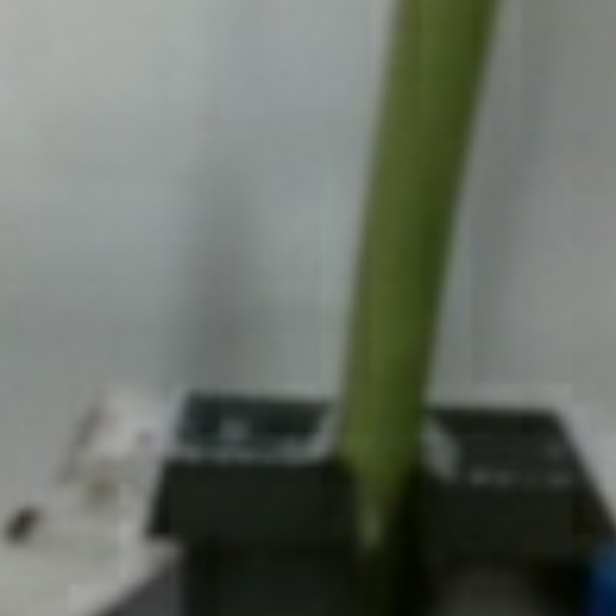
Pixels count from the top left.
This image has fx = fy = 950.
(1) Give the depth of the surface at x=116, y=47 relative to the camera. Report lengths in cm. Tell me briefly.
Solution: The depth at the surface at x=116, y=47 is 8.8 cm.
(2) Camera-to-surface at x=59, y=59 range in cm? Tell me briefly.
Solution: The surface at x=59, y=59 is at a depth of 8.7 cm.
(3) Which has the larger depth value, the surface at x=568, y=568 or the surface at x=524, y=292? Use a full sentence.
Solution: Between the surface at x=524, y=292 and the surface at x=568, y=568, the one that lies farther from the camera is the surface at x=524, y=292.
